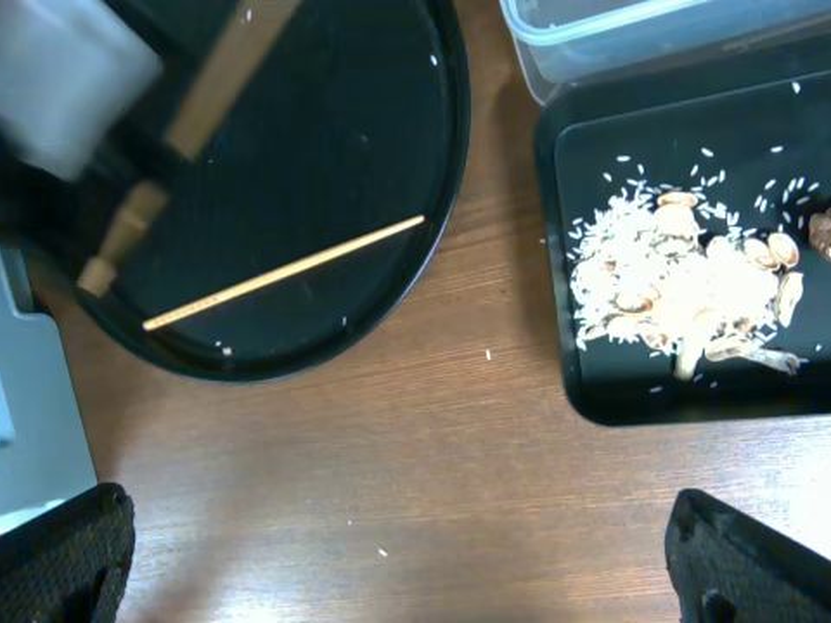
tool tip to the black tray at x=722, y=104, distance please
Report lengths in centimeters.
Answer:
About 32.6cm.
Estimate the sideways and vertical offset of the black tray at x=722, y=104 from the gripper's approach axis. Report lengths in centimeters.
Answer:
18.3cm right, then 4.6cm up.
